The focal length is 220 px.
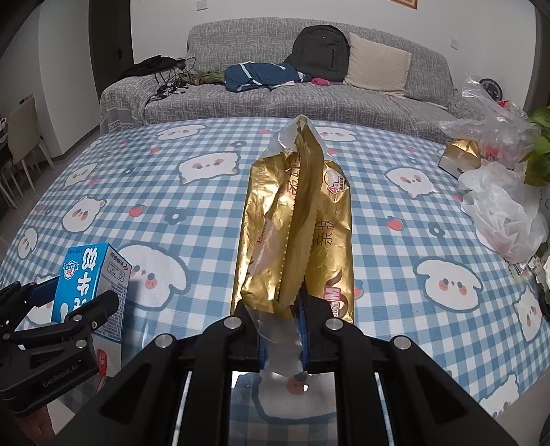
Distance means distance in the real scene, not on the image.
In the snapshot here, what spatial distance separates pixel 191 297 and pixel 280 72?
121.0 cm

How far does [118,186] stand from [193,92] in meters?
0.864

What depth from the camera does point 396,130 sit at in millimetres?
834

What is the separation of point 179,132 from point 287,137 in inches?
14.72

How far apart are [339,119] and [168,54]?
1457mm

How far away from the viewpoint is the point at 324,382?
13.6 cm

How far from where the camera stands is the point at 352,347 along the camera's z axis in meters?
0.062

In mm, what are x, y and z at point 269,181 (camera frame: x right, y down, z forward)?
(-4, -33, 174)

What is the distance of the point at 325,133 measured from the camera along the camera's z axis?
42.6 centimetres

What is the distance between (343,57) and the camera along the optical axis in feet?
3.383

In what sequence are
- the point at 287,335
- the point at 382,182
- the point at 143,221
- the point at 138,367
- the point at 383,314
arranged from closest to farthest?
the point at 138,367 < the point at 287,335 < the point at 383,314 < the point at 143,221 < the point at 382,182

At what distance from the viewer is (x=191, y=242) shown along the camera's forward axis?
231 mm

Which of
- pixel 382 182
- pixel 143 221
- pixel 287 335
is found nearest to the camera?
pixel 287 335

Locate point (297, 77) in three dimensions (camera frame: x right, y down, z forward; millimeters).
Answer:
(114, -798, 1015)

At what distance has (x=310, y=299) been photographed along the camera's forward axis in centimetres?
9.3

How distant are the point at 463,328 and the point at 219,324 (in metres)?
0.241

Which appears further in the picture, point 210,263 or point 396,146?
point 396,146

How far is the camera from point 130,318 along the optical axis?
0.165 metres

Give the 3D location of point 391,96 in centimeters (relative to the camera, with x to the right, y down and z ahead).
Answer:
(67.9, -75.9, 102.4)

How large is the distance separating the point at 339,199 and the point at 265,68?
3.976 ft

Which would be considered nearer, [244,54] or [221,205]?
[221,205]

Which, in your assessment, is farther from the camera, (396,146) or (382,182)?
(396,146)

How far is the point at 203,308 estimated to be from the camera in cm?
18.0
